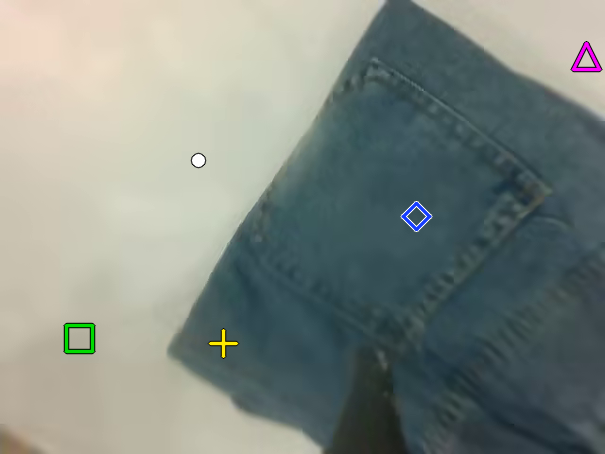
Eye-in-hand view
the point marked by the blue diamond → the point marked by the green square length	21.4 centimeters
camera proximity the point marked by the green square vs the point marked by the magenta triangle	The point marked by the magenta triangle
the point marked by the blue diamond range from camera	30.9 centimeters
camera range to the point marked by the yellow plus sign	33.2 centimeters
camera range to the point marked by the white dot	32.8 centimeters
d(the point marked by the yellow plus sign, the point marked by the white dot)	10.6 centimeters
